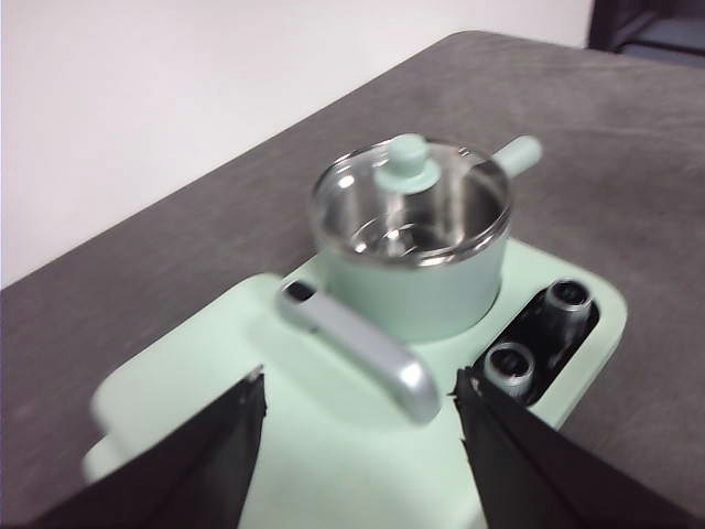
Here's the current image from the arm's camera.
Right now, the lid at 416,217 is 33.7 centimeters from the gripper tips.
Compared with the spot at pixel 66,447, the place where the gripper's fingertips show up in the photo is higher.
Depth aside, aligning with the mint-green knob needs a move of 3.5 centimeters to the right and 0.7 centimeters up.
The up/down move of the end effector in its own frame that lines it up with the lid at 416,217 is 4.6 centimeters down.
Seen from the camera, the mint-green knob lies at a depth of 36.7 centimeters.
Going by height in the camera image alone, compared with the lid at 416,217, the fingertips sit lower.
